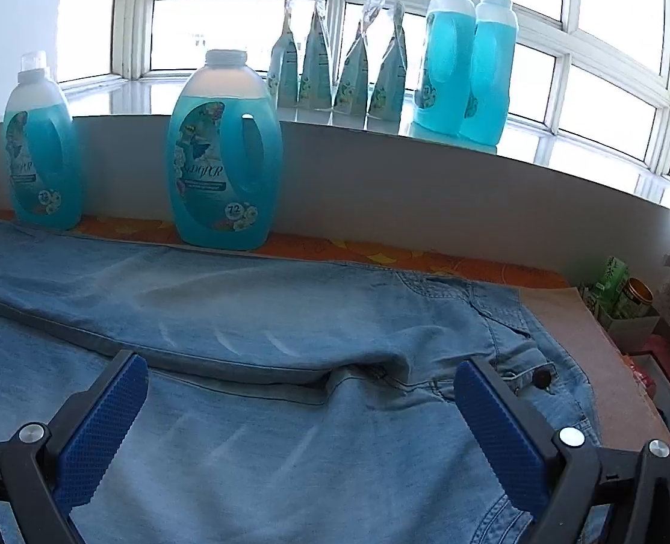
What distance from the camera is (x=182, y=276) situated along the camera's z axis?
437 millimetres

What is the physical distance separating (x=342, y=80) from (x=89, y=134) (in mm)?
442

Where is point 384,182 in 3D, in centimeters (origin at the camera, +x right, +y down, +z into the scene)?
(7.5, -13.3, 53.8)

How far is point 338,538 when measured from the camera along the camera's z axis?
0.208 m

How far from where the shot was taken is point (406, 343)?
35.2 centimetres

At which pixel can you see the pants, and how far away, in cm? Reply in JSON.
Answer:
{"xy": [266, 304], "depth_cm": 41.8}

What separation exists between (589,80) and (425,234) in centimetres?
124.7

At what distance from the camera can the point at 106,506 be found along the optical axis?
184 millimetres

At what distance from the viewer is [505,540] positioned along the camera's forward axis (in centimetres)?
18.9

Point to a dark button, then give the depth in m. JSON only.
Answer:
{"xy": [543, 378], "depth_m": 0.340}

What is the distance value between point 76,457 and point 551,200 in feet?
2.197

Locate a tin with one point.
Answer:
(636, 295)

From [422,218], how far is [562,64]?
111.3 centimetres

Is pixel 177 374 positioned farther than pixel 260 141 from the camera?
No

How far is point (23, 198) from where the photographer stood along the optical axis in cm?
45.0

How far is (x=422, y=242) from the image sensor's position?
0.593 m

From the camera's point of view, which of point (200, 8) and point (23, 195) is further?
point (200, 8)

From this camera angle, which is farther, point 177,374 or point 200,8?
point 200,8

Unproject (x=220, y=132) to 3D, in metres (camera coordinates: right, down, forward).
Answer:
(-0.141, -0.174, 0.424)

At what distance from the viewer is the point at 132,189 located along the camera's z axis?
20.93 inches
